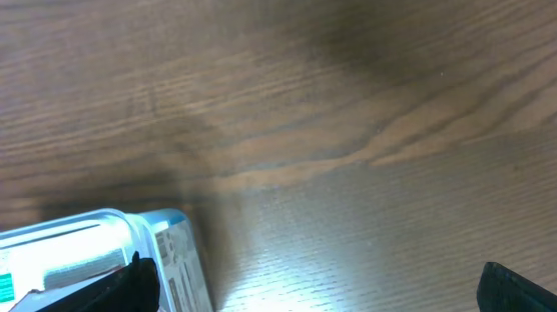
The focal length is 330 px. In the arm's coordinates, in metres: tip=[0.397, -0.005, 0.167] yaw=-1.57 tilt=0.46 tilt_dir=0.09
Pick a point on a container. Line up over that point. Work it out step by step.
Container: at (65, 251)
Spot straight below the gripper: (327, 217)
Offset right in the picture ≈ -0.176 m
Offset up in the picture ≈ -0.020 m
Picture right, in the arm's axes = (cos(yaw), sin(yaw)) = (cos(-1.57), sin(-1.57)) = (0.001, -1.000)
Picture up, in the arm's axes = (-sin(yaw), cos(yaw)) = (1.000, 0.001)
Move = offset right × picture right + offset up × picture up = -0.176 × (0.001, -1.000) + (-0.020) × (1.000, 0.001) = (-0.020, 0.176) m
Target = tip + move = (0.397, -0.005) + (-0.020, 0.176) = (0.377, 0.171) m
Length of the move = √((-0.020)² + 0.176²) = 0.177 m
Lined up before the move (within 0.02 m)? 0.177 ≥ 0.02, so no
